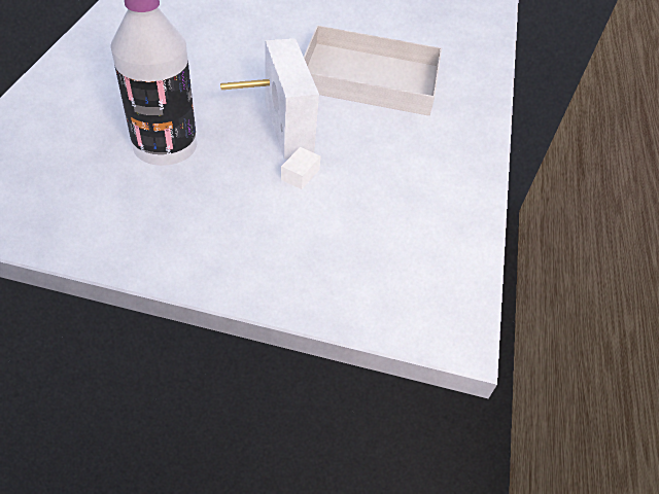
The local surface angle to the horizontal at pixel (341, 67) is 0 degrees.
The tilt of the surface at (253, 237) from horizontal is 0 degrees.
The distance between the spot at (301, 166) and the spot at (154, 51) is 17.7 cm.
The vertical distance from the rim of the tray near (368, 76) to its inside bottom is 2.6 cm.
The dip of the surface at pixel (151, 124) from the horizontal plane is 90 degrees.
